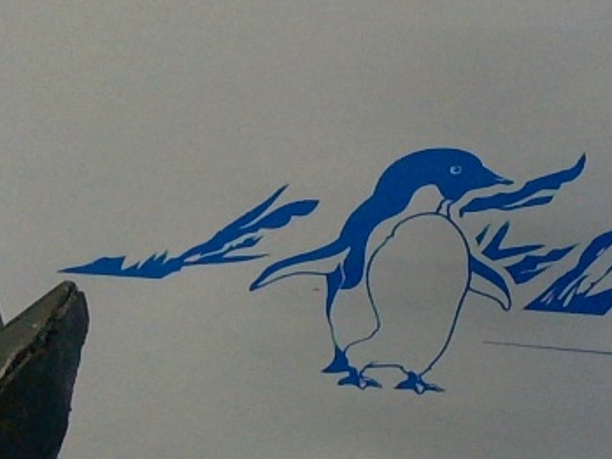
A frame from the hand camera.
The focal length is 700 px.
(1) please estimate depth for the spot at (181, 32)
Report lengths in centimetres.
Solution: 24.3
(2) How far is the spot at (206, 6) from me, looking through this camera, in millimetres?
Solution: 237
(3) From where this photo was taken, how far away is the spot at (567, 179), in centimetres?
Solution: 26.2
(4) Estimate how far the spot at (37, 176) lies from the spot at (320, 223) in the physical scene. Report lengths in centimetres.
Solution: 11.8
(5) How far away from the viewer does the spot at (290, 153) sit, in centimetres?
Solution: 26.7
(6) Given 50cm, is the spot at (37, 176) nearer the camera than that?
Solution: Yes
